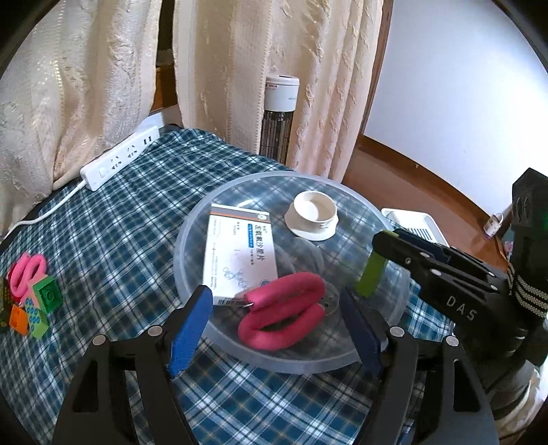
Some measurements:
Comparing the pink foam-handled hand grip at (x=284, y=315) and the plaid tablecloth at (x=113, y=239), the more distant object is the plaid tablecloth.
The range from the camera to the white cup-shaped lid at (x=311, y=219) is 23.8cm.
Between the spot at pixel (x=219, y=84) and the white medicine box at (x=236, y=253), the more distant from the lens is the spot at pixel (x=219, y=84).
